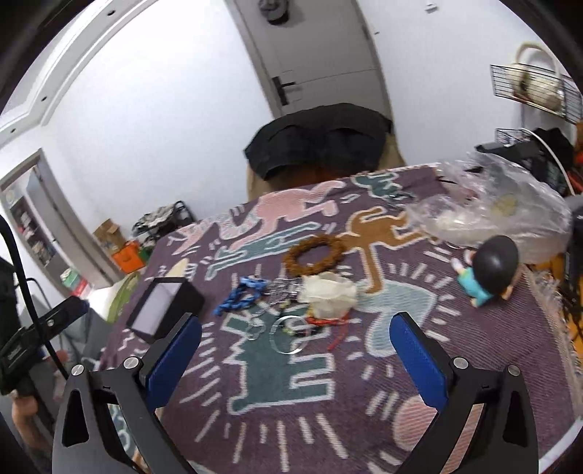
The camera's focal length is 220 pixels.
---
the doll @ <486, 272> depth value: 17 cm
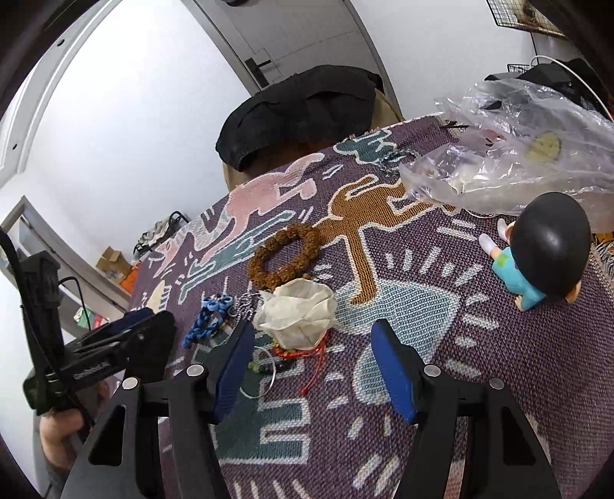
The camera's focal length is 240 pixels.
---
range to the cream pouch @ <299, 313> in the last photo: 18 cm
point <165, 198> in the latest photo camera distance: 164 cm
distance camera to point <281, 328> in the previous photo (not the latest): 28 cm
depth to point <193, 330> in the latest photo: 27 cm
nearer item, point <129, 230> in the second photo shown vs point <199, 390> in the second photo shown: point <199, 390> in the second photo shown
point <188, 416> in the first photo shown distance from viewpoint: 21 cm
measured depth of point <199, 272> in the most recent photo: 37 cm
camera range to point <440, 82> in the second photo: 71 cm
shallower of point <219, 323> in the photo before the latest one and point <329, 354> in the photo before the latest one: point <329, 354> in the photo before the latest one
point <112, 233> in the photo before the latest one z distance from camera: 189 cm
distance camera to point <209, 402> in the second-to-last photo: 22 cm
